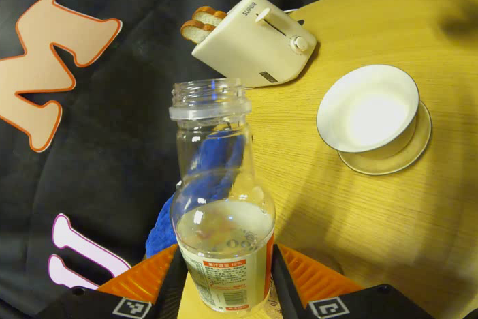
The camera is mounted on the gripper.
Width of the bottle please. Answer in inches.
1.9 inches.

